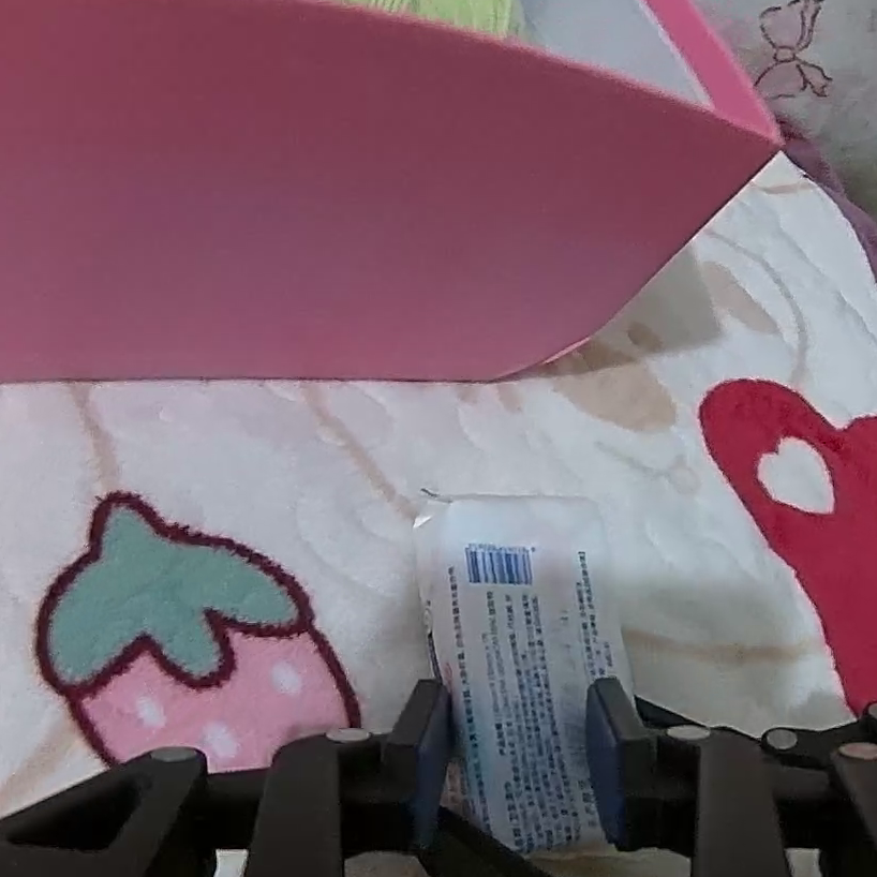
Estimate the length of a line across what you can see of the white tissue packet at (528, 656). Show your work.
True size ≈ 7.5 cm
Opposite edges: (500, 497), (563, 848)
Apparent size = sqrt((563 - 500)^2 + (848 - 497)^2) = 357 px
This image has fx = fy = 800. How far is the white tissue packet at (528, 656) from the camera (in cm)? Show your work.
Depth = focal length * true size / apparent size = 800 * 7.5 / 357 = 16.8 cm
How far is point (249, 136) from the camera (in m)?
0.12
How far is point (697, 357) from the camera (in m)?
0.29
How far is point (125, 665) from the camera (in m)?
0.15
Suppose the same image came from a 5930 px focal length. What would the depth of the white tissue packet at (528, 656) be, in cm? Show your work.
Depth = focal length * true size / apparent size = 5930 * 7.5 / 357 = 124.6 cm
